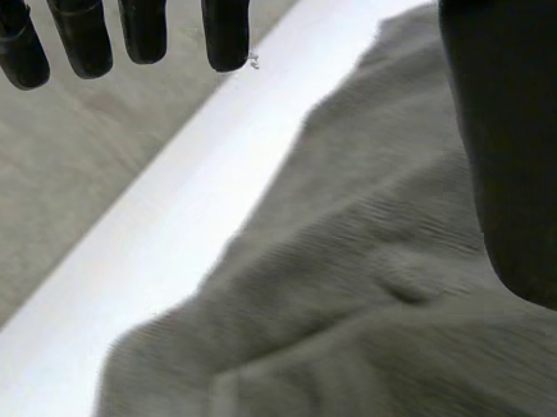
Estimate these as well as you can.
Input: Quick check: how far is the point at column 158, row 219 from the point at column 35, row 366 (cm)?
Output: 19.9 cm
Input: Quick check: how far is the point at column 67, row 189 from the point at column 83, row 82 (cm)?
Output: 14.6 cm
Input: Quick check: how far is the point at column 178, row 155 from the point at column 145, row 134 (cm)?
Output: 8.0 cm
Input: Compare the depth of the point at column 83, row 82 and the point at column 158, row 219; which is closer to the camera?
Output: the point at column 158, row 219
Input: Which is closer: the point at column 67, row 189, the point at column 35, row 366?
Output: the point at column 35, row 366
